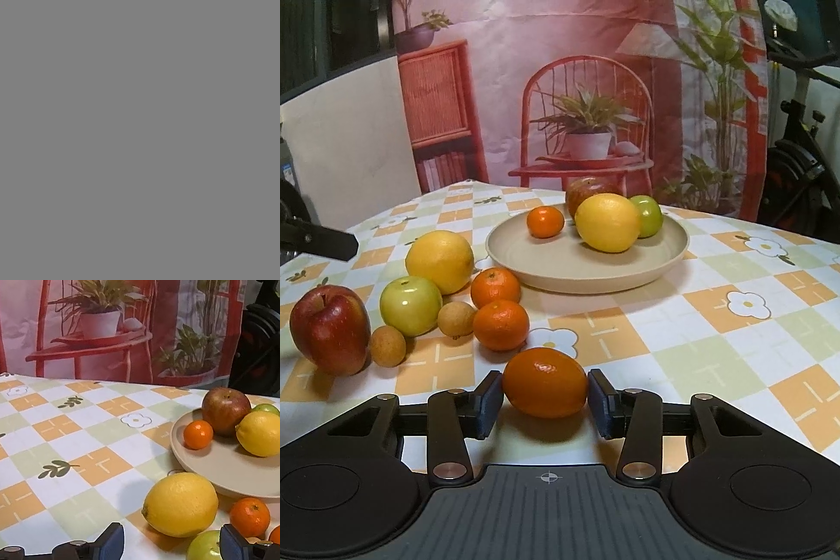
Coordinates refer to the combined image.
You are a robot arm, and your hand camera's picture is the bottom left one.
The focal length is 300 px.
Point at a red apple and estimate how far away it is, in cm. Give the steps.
Position in the image: (226, 411)
Endpoints: (211, 427), (237, 390)
Apparent size = sqrt((237 - 211)**2 + (427 - 390)**2) = 45 px
True size ~ 5.9 cm
Depth = focal length * true size / apparent size = 300 * 5.9 / 45 = 39.3 cm
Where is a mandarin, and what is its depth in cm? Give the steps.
Position in the image: (198, 434)
Endpoints: (182, 435), (213, 435)
Apparent size = 213 - 182 = 31 px
True size ~ 3.8 cm
Depth = focal length * true size / apparent size = 300 * 3.8 / 31 = 36.8 cm
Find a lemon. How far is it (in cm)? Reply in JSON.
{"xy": [181, 504], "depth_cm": 23.6}
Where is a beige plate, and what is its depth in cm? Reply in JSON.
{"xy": [256, 477], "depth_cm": 33.8}
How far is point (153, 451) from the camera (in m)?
0.371
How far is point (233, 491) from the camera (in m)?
0.281
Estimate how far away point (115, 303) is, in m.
0.846
